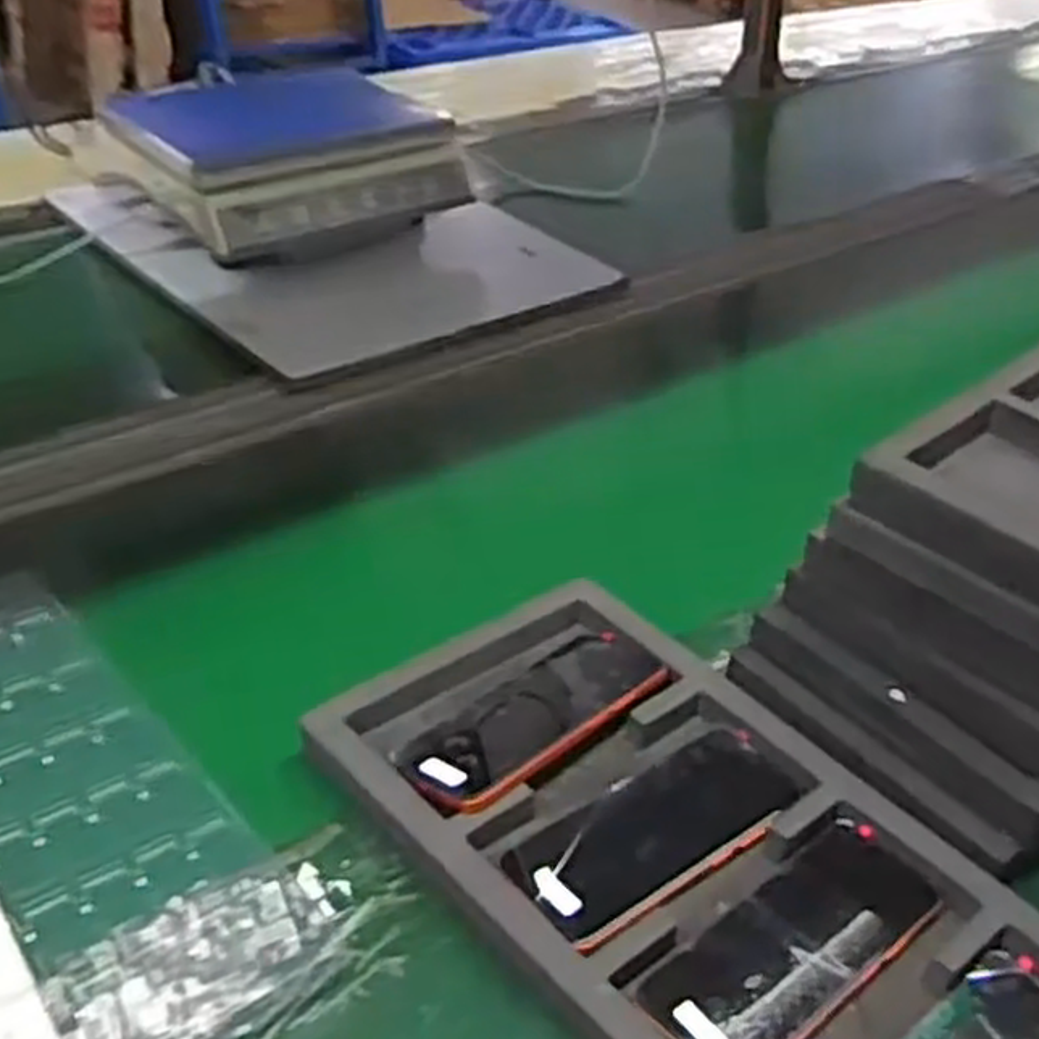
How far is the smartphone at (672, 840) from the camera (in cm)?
66.1
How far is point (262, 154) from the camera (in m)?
1.210
